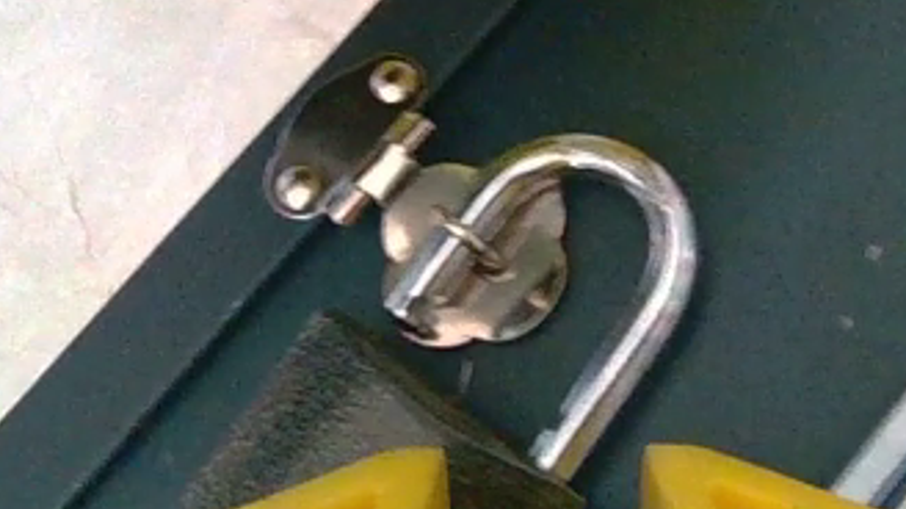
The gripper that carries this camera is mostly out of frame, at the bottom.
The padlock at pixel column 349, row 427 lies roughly 2.4 centimeters from the fingertips.
